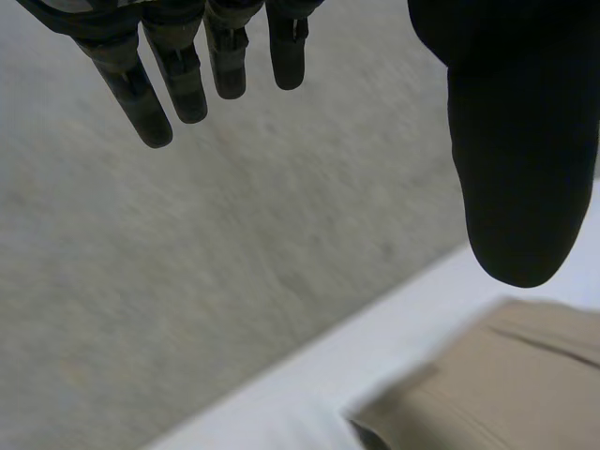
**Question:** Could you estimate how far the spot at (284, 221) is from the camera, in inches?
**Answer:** Roughly 24.1 inches.

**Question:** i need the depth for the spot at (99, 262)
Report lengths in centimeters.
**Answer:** Roughly 52.4 centimeters.

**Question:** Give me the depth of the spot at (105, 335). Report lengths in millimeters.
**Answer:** Roughly 522 millimeters.

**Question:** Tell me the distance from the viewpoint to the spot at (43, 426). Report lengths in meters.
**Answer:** Roughly 0.495 meters.

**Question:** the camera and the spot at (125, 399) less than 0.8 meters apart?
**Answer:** Yes.

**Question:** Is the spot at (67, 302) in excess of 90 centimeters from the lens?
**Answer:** No.

